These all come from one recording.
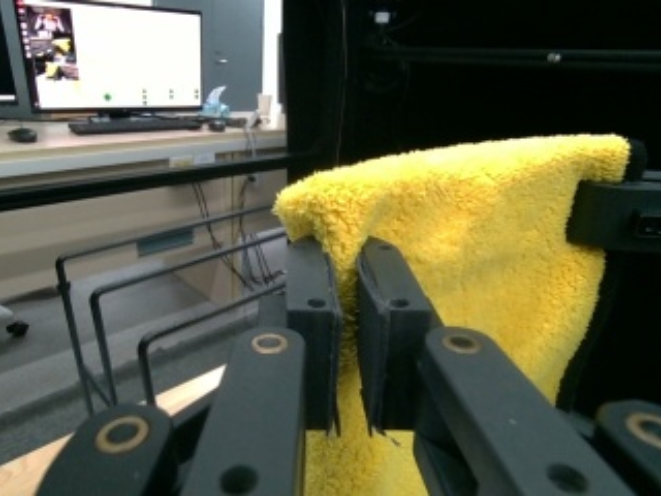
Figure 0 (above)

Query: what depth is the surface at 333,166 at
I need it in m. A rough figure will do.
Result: around 1.5 meters
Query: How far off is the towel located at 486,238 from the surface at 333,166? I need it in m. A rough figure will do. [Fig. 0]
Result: around 1.4 meters
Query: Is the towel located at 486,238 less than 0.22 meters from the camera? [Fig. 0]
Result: yes
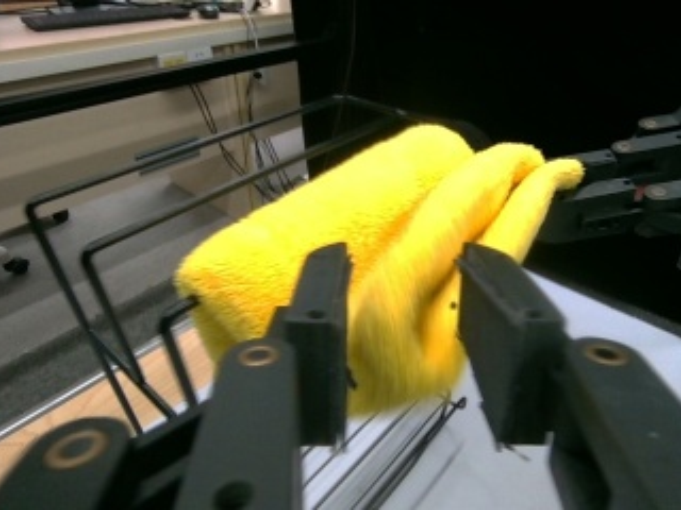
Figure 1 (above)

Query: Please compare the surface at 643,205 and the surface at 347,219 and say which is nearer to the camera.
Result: the surface at 347,219
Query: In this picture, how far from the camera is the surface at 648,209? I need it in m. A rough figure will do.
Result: around 0.2 meters
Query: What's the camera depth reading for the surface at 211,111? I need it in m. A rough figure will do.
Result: around 1.5 meters
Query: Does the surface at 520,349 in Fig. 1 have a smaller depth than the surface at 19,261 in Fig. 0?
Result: yes
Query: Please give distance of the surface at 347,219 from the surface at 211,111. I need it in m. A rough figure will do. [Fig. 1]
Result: around 1.5 meters
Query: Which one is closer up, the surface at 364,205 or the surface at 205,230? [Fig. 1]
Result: the surface at 364,205
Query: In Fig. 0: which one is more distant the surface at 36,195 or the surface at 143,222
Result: the surface at 143,222
